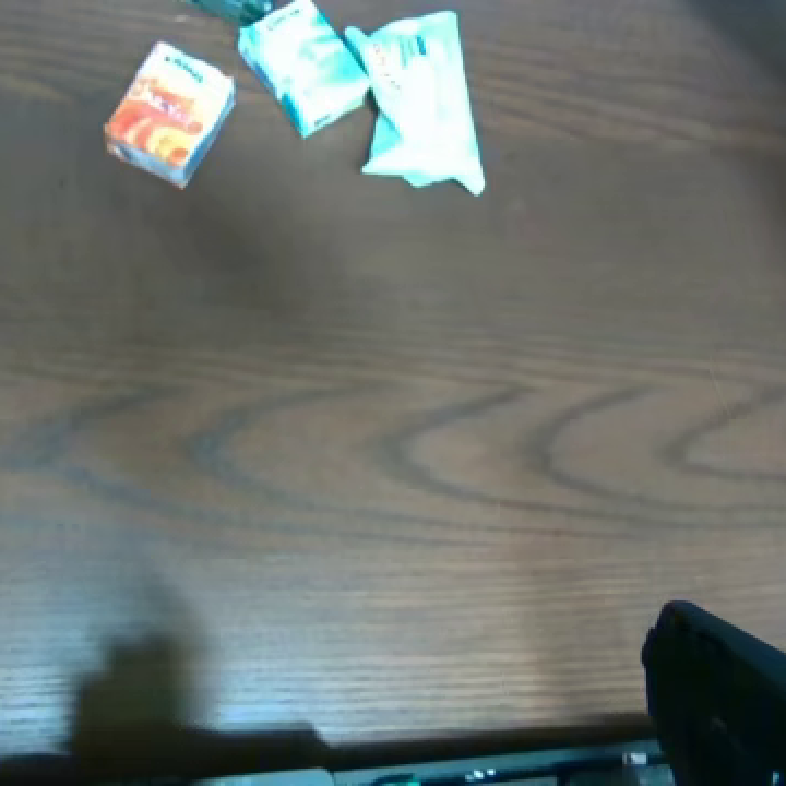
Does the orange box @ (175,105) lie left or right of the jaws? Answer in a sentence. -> Pretty sure it's left.
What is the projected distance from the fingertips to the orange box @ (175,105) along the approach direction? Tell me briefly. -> 0.380 metres ahead.
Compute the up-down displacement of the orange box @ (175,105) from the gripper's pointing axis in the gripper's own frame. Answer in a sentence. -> The orange box @ (175,105) is 0.042 metres up.
